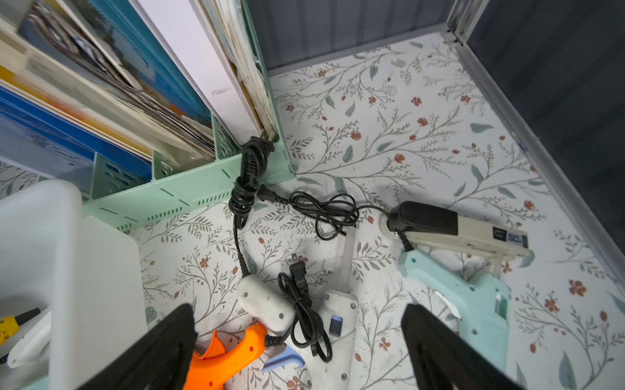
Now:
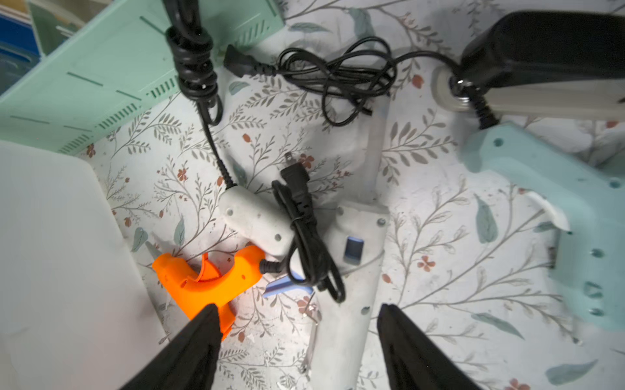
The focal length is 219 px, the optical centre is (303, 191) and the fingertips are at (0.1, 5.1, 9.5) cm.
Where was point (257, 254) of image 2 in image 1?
[262, 330]
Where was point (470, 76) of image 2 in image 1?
[394, 224]
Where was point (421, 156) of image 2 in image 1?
[375, 265]
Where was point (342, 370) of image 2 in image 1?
out of view
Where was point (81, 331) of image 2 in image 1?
out of view
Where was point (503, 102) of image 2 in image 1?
[415, 238]
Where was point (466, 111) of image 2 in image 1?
[398, 240]
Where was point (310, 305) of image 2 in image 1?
[297, 386]
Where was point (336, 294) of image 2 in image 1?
[325, 357]
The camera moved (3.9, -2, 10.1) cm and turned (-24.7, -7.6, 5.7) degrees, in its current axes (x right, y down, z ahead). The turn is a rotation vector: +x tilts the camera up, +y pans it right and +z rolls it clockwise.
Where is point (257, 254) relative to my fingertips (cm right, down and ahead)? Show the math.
Same point in image 1: (262, 330)
Lens distortion: small
With the camera's turn undone = (262, 330) rotated by (24.7, 7.6, -5.7) degrees = (303, 221)
Disparity in x = 303 - 257 = 46 px
Pixels from centre = 303 - 303 = 0 px
Depth = (focal length · move right - pixels from centre · move ahead) / disparity = (219 · 3.9 - 0 · 10.1) / 46 = (854.1 - 0) / 46 = 854.1 / 46 = 18.6 cm
Right of the camera ≈ -3.8 cm
Down from the camera ≈ 5.0 cm
From the fingertips = (right, down, depth) - fingertips = (-3.8, 5.0, 18.6) - (0.1, 5.1, 9.5) = (-3.9, -0.1, 9.1) cm
Between the fingers? no
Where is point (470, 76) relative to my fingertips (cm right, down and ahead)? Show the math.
Same point in image 1: (394, 224)
Lens distortion: small, but non-square pixels can throw off triangulation
Depth ≈ 13.1 cm
Right of the camera ≈ 10.1 cm
Down from the camera ≈ -6.4 cm
From the fingertips = (right, down, depth) - fingertips = (10.1, -6.4, 13.1) - (0.1, 5.1, 9.5) = (10.0, -11.5, 3.6) cm
Between the fingers? no
